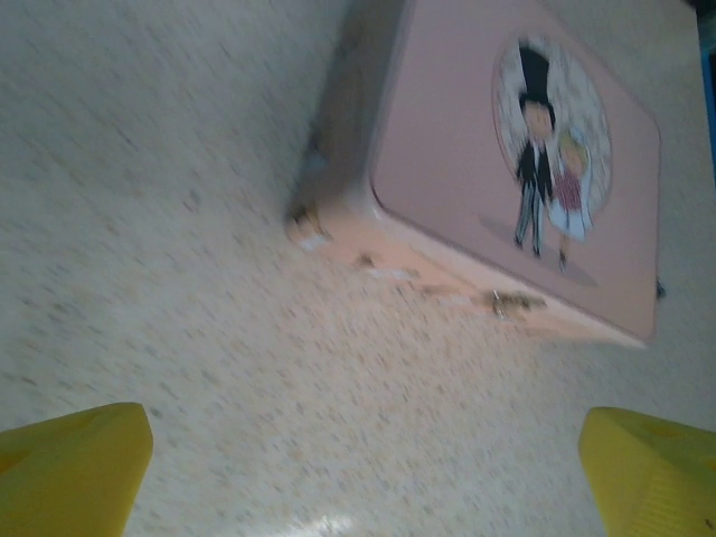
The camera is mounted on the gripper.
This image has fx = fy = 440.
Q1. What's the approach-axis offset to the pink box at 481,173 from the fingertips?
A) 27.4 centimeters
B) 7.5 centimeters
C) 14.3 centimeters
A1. C

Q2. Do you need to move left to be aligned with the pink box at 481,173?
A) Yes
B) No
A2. B

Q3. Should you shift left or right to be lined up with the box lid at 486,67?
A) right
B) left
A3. A

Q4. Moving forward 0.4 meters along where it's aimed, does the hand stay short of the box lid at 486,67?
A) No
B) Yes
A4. A

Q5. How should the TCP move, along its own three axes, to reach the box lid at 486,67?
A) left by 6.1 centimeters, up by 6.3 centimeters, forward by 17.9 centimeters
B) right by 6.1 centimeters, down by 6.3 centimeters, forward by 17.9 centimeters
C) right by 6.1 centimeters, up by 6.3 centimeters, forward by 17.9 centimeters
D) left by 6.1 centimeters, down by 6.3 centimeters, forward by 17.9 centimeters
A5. C

